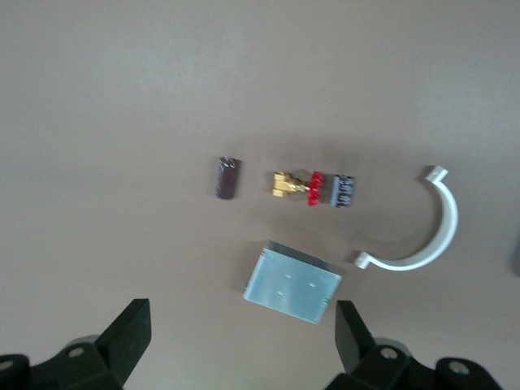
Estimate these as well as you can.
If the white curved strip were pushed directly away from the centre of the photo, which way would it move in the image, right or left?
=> right
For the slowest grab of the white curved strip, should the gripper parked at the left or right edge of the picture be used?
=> left
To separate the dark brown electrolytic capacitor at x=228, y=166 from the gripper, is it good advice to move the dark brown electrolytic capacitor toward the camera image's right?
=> no
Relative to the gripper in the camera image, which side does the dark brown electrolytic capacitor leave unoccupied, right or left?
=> right
